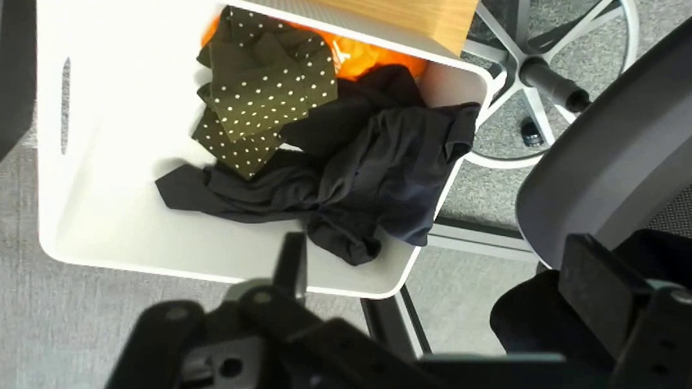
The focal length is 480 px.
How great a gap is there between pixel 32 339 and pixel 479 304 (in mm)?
1638

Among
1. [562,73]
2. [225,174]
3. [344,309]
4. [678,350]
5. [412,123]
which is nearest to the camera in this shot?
[678,350]

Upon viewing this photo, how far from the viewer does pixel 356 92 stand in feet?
1.704

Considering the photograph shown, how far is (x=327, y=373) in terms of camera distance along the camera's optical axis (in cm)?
8.6

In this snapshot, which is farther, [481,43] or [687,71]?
[481,43]

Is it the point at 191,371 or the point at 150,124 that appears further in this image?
the point at 150,124

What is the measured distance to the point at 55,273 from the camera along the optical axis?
1.600 metres

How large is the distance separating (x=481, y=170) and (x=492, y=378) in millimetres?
1489

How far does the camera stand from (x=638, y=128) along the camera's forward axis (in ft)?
1.962

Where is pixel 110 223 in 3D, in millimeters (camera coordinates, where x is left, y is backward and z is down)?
(264, -538, 32)

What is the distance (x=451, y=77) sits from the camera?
49.8cm

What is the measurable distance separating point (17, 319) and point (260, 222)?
1542mm

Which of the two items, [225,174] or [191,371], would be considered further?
[225,174]

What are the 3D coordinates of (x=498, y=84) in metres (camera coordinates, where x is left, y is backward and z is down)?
(-0.374, -1.170, -0.272)

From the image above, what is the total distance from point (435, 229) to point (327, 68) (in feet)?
3.816

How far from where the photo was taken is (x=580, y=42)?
129.3cm

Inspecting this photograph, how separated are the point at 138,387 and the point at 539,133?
1.440 m

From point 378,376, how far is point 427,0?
52.9 cm

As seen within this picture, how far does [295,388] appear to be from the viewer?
0.096 m

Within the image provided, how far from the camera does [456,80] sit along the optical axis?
0.490 m

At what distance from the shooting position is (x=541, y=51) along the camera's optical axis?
110.6cm

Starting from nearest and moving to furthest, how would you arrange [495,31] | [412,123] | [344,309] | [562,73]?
1. [412,123]
2. [495,31]
3. [562,73]
4. [344,309]

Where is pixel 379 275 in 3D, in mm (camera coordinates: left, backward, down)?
(-39, -565, 96)
